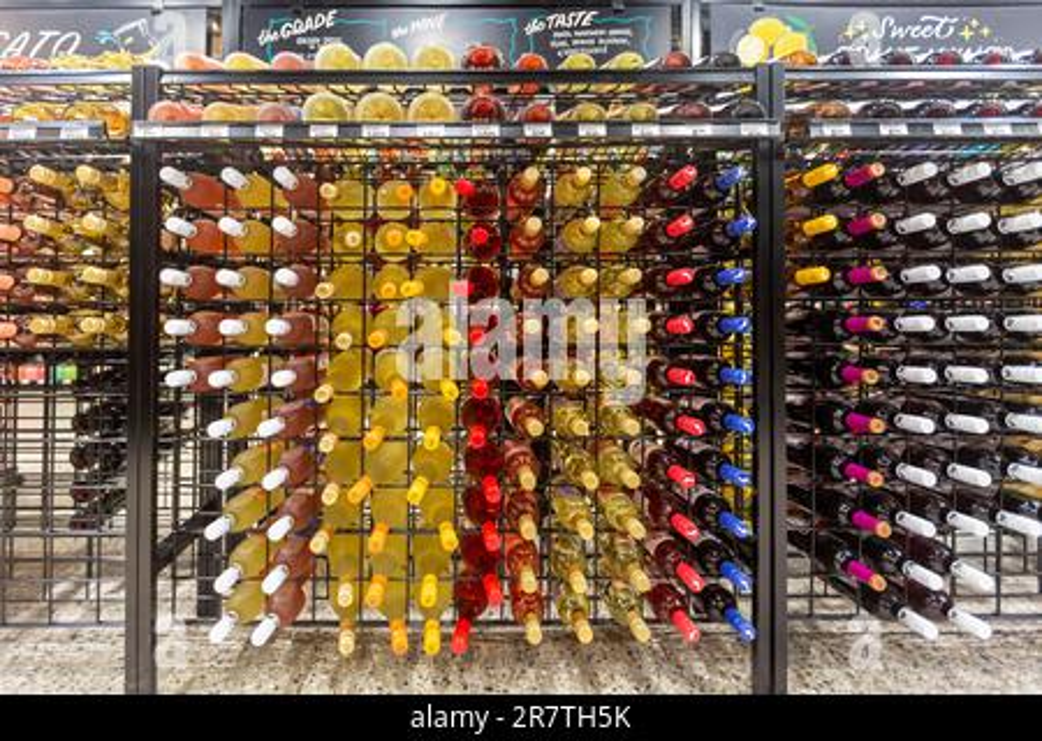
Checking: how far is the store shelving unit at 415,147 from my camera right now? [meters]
1.290 m
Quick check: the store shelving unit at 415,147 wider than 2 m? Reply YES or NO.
NO
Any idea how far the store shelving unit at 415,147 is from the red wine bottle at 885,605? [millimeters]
1164 mm
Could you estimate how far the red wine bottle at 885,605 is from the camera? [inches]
51.9 in
